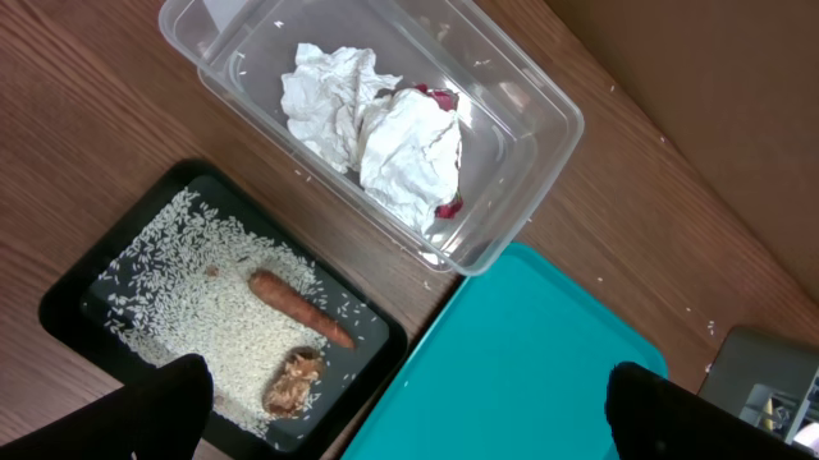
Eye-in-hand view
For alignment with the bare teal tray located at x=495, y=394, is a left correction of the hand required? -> no
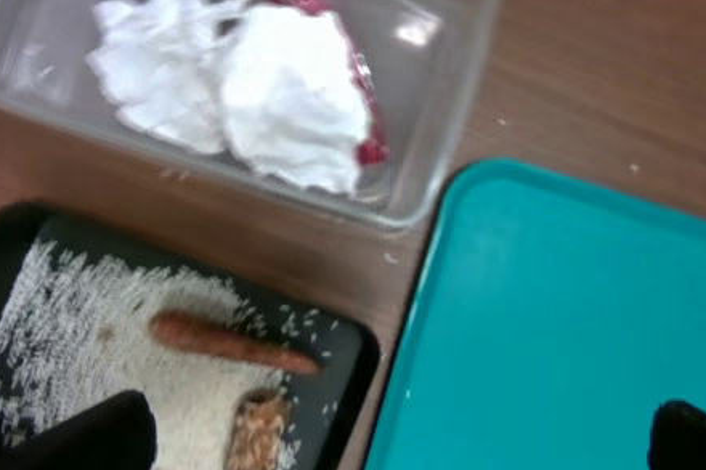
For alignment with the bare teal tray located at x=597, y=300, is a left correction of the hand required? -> no
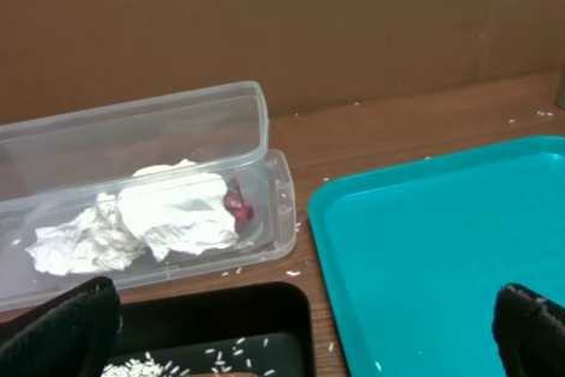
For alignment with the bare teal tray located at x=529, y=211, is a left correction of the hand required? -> no
